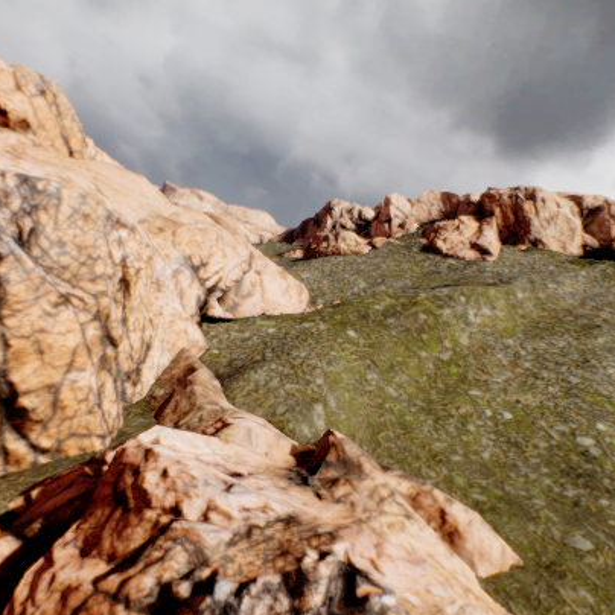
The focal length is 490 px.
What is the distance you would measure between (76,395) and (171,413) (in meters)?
5.71

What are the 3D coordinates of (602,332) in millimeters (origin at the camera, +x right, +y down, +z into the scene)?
(33646, 3063, 55185)

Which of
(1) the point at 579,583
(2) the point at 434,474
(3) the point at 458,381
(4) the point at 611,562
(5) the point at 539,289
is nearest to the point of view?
(1) the point at 579,583

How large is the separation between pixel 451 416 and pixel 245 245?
25.5 m

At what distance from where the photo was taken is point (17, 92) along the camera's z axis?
147 ft

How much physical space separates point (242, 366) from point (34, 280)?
16107 millimetres

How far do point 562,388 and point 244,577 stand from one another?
39166 mm

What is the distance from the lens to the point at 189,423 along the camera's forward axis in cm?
2797

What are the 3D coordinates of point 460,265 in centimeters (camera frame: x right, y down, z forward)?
(2463, -638, 7894)

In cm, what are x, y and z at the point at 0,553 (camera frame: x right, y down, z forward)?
(-1147, 924, 1754)

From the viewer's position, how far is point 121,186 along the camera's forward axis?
142 ft

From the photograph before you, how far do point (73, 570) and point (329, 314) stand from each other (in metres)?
35.8

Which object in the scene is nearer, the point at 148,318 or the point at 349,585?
the point at 349,585

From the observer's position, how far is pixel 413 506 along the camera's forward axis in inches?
918

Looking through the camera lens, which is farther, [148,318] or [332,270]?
[332,270]

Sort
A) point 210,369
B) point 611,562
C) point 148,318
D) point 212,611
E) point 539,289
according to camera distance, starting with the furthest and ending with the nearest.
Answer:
point 539,289
point 210,369
point 148,318
point 611,562
point 212,611

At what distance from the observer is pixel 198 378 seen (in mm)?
32165

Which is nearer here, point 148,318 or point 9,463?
point 9,463

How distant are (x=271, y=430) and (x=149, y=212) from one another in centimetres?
2329

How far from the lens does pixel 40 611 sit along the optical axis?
42.8 ft

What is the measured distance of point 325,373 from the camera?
3620 centimetres

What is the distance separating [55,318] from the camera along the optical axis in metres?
24.4

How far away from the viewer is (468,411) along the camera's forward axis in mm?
37982
